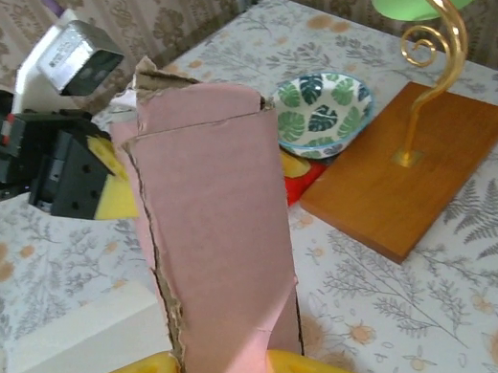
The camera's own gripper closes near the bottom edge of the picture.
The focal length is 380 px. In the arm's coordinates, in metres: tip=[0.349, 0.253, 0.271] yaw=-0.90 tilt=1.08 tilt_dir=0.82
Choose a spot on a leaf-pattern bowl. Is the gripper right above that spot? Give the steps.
Leaf-pattern bowl: at (324, 105)
Where the gripper would land: (224, 368)
Gap right in the image ≈ 0.078 m
Gap up in the image ≈ 0.364 m
Image right, in the arm's axes = (cos(yaw), sin(yaw)) = (cos(-0.90), sin(-0.90)) = (0.622, -0.783)
Image up, in the arm's axes = (-sin(yaw), cos(yaw)) = (0.783, 0.622)
Move = gap right × image right + gap up × image up = 0.078 × (0.622, -0.783) + 0.364 × (0.783, 0.622) = (0.334, 0.165) m
Goal = tip + move = (0.349, 0.253) + (0.334, 0.165) = (0.683, 0.418) m
Length of the move = √(0.334² + 0.165²) = 0.373 m
Lined up (within 0.02 m)? 0.373 ≥ 0.02, so no
